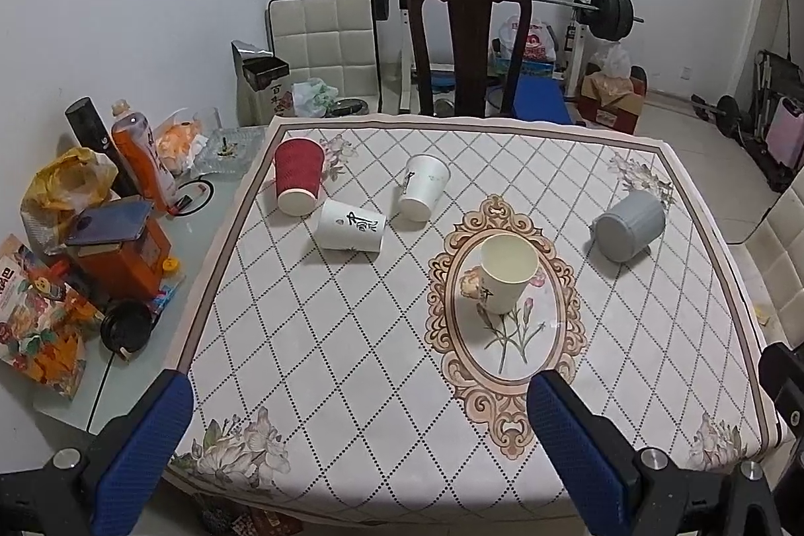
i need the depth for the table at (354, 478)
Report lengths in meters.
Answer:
0.383 meters
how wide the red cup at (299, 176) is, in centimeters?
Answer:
7.5 centimeters
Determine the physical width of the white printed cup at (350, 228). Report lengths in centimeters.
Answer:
6.2 centimeters
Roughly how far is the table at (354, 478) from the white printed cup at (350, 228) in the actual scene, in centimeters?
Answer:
31.5 centimeters
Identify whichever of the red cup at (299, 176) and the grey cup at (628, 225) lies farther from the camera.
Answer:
the red cup
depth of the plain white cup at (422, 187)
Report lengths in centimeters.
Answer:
58.0 centimeters
